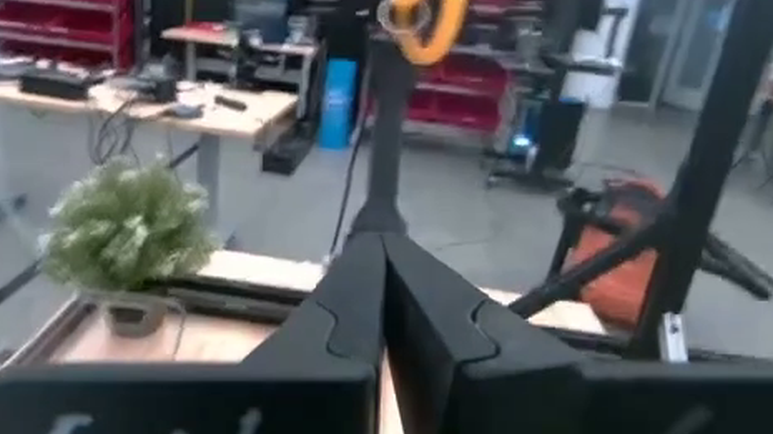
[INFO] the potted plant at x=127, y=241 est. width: 0.16 m
